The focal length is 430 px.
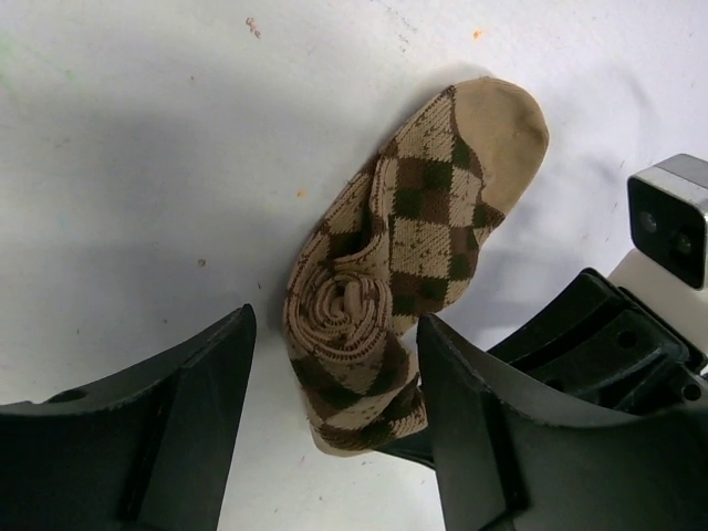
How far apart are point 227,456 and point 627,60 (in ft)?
1.088

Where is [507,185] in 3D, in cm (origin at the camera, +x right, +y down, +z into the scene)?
(7.5, -4.0, 20.9)

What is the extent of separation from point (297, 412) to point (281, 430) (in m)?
0.011

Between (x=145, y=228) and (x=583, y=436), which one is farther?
(x=145, y=228)

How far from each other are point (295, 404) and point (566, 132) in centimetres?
22.7

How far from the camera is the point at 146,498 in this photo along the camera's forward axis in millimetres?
72

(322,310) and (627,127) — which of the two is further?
(627,127)

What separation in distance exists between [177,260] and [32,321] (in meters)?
0.043

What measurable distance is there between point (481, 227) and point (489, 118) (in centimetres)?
5.0

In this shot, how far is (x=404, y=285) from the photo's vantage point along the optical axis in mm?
191

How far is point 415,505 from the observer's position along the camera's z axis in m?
0.315

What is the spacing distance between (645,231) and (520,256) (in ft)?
0.326

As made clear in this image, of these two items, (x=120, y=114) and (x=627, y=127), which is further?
(x=627, y=127)

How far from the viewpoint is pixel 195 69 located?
124mm

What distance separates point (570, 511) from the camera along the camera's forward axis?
54 mm

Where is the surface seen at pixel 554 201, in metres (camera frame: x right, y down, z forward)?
(0.135, -0.044, 0.287)

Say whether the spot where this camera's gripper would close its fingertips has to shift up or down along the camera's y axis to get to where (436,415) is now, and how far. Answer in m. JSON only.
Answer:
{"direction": "down", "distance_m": 0.023}

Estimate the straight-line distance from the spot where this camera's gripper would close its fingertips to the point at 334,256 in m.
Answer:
0.033

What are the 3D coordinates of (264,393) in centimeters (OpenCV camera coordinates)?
(-3.7, 5.3, 18.5)

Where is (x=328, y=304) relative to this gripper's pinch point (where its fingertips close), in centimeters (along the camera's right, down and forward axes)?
(-0.4, -0.4, 1.9)

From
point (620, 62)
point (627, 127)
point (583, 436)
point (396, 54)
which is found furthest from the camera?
point (627, 127)

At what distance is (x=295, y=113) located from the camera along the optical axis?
14.9 cm

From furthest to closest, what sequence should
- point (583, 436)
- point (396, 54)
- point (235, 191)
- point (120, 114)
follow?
point (396, 54) → point (235, 191) → point (120, 114) → point (583, 436)

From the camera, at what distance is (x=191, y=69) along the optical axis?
124mm

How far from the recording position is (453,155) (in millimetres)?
182

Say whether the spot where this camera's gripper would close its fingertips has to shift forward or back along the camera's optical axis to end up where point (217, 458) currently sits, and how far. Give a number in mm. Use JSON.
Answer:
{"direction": "back", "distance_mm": 40}

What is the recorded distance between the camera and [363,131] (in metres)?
0.169
